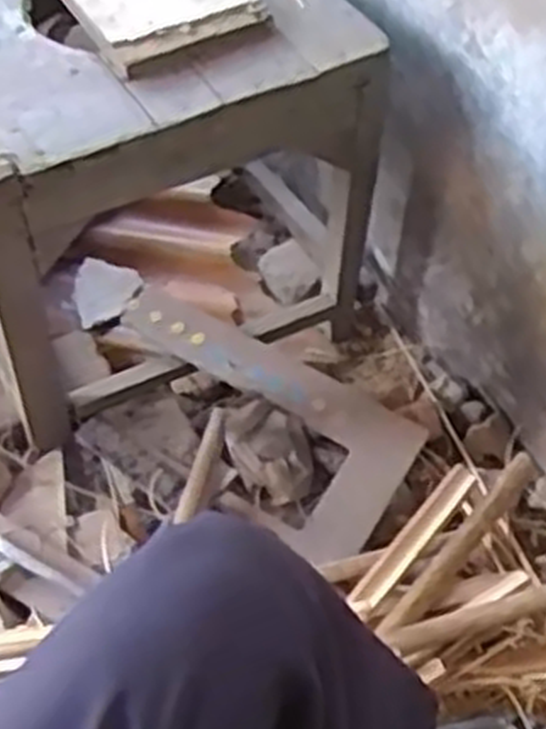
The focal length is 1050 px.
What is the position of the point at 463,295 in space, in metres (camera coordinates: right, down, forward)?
(0.209, -0.075, 1.157)

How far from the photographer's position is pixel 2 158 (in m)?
0.881

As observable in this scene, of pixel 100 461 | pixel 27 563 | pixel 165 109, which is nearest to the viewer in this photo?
pixel 165 109

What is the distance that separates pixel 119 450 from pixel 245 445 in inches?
5.59

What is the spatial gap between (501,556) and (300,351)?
356 millimetres

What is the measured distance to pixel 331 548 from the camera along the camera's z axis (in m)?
1.077

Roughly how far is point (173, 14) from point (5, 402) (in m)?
0.468

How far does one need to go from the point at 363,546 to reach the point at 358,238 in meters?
0.349

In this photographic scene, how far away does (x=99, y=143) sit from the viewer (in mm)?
895

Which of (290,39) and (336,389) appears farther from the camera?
(336,389)

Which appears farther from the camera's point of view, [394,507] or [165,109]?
[394,507]

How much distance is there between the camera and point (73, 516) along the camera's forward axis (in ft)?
3.743

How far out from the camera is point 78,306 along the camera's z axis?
52.72 inches

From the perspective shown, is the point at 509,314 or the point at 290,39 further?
the point at 509,314

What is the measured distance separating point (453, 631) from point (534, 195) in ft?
1.360

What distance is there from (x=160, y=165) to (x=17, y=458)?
0.417m

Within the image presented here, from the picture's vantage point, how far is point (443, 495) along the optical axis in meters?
1.085

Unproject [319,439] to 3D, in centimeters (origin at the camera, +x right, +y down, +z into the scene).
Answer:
(5.3, 8.6, 118.8)

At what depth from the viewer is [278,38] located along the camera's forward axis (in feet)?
3.234

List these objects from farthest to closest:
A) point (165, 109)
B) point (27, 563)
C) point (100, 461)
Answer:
point (100, 461) > point (27, 563) > point (165, 109)

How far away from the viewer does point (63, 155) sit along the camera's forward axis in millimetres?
890

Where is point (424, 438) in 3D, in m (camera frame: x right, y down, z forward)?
(0.167, 0.081, 1.156)

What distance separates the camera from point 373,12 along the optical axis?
105.3 centimetres
